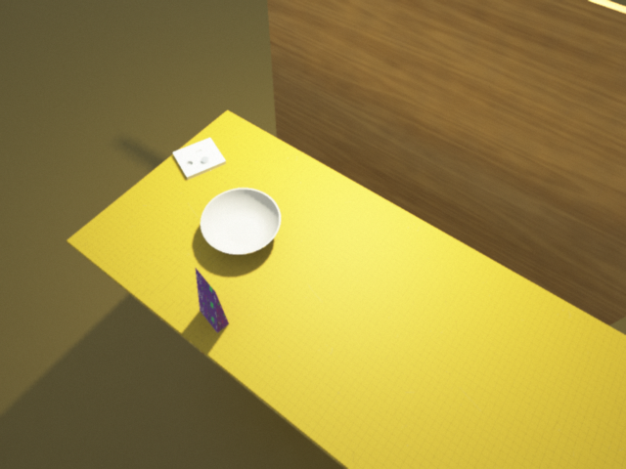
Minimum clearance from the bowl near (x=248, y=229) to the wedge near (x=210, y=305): 0.098 metres
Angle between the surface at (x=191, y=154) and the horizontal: 0 degrees
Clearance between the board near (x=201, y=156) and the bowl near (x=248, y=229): 0.130 metres
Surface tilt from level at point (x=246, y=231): 0 degrees
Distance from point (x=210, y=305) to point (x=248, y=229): 0.249 metres
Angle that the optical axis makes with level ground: 58 degrees
